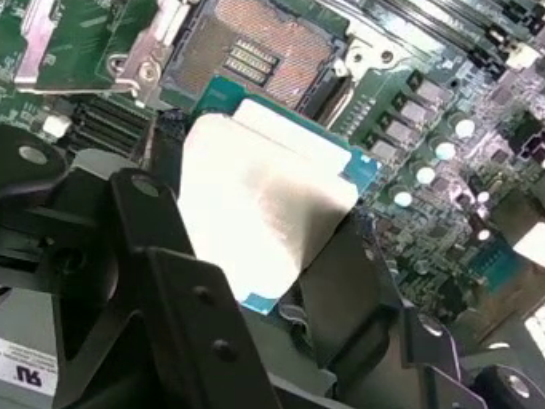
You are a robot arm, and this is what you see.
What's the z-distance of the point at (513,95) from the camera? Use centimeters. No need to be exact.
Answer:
28 centimeters
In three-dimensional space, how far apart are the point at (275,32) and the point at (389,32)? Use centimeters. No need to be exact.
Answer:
5 centimeters
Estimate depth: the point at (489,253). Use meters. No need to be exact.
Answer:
0.32 meters
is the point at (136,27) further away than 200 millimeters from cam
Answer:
yes
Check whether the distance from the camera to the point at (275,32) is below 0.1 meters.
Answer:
no
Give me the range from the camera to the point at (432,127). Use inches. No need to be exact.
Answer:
11 inches
